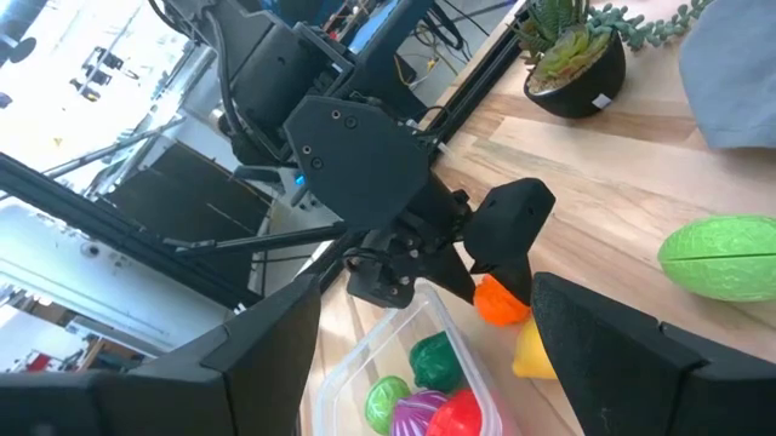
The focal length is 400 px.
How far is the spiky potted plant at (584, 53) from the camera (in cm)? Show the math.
Actual size: about 9.5 cm
Edge pixels: (528, 63), (622, 47)
Size in pixels = sqrt((622 - 528)^2 + (63 - 47)^2) = 95 px
Distance from the camera = focal length * actual size / size in pixels = 400 * 9.5 / 95 = 40.0 cm
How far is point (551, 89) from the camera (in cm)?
40.5
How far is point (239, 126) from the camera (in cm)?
26.3
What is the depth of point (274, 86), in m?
0.257
